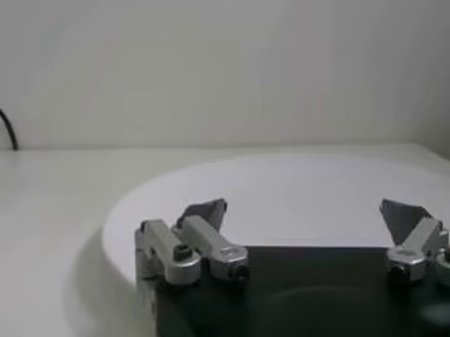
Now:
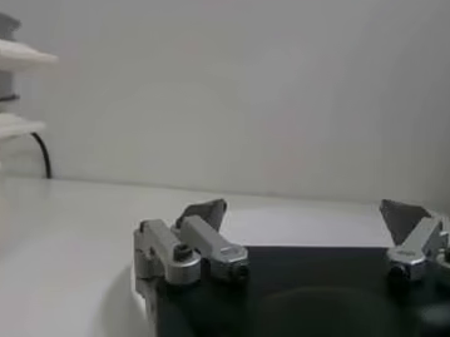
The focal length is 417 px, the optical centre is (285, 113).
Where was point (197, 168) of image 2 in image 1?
[172, 123]
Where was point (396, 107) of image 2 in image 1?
[372, 41]
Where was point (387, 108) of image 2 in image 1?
[363, 43]
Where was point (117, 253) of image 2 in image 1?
[91, 214]
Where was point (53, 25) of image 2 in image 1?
out of view
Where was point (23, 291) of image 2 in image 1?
out of view
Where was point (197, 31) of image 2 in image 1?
out of view
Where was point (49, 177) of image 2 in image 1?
[14, 149]
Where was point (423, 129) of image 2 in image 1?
[400, 62]
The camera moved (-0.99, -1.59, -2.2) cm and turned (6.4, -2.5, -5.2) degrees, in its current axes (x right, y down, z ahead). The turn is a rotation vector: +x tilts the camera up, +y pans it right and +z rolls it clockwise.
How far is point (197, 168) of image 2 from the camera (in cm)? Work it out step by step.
In image 1: (172, 123)
Lens distortion: small
With the camera's turn undone = (172, 123) rotated by (-6.4, 2.5, 5.2) degrees = (188, 160)
Shift in x = 188 - 197 = -9 px, too small to triangulate
Depth by eye: about 68.4 cm
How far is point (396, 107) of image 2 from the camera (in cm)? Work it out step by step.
In image 1: (372, 41)
Lens distortion: small
With the camera's turn undone = (372, 41) rotated by (-6.4, 2.5, 5.2) degrees = (394, 97)
Shift in y = 97 - 107 = -10 px
Pixels from centre = 97 - 113 = -16 px
Depth = (focal length * move down - pixels from centre * move ahead) / shift = (417 * (-1.59) - (-16) * (-2.2)) / (-10) = (-663.03 - 35.2) / (-10) = -698.23 / (-10) = 69.8 cm
